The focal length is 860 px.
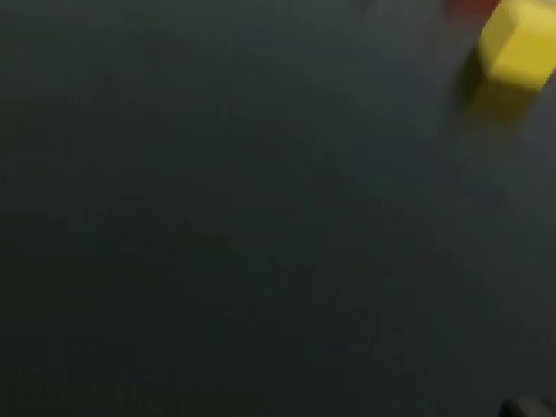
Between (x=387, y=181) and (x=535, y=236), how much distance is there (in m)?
0.078

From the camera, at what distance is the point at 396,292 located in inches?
14.50

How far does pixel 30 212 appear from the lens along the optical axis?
333 millimetres

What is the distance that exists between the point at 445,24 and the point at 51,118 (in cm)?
31.2

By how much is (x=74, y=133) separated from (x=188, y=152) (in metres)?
0.052

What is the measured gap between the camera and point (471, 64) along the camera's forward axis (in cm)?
56.0

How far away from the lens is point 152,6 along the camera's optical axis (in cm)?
49.0

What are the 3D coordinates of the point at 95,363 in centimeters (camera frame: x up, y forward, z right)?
(-5.3, 28.9, -6.2)

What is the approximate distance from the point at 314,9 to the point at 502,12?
12.5cm

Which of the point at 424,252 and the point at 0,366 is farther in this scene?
the point at 424,252

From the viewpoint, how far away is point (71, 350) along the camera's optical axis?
28.9 cm

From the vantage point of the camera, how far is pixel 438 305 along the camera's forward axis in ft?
1.217

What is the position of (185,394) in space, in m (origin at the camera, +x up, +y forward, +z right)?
(-0.064, 0.290, -0.032)

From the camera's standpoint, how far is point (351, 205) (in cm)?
40.5

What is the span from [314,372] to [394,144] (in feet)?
0.579

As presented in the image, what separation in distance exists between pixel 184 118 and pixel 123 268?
112 mm

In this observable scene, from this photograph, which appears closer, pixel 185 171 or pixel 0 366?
pixel 0 366

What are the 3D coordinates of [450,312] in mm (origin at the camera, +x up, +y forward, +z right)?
(-44, 369, 73)

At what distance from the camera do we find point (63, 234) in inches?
12.98

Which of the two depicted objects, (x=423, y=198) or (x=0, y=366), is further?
(x=423, y=198)

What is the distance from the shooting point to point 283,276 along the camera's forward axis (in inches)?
13.86
